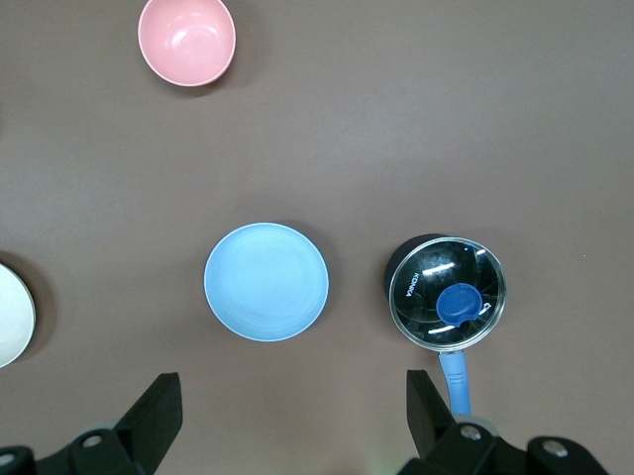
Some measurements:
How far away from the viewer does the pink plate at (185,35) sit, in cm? It's roughly 57.0 cm from the lens.
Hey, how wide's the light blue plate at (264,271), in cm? 20.0 cm or so.
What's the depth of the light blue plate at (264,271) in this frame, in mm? That's 634 mm.
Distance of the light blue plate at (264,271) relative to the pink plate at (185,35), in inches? It's about 15.0 in.
